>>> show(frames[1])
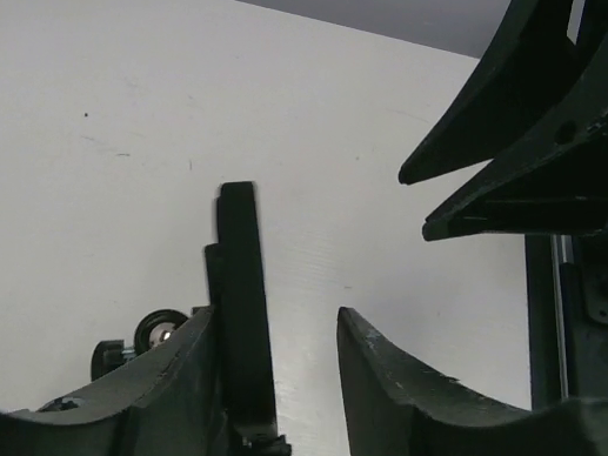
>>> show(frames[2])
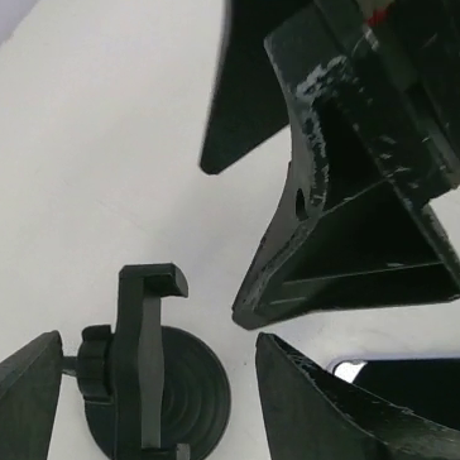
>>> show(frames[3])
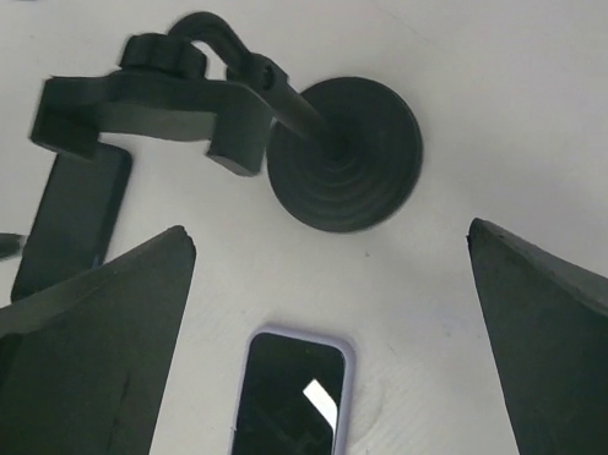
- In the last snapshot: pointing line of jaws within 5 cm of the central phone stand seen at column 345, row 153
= no
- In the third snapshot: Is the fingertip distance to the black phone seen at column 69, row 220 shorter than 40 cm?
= yes
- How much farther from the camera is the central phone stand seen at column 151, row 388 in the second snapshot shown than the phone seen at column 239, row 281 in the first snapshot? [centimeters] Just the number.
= 5.9
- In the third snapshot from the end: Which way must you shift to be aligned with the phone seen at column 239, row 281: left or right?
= left
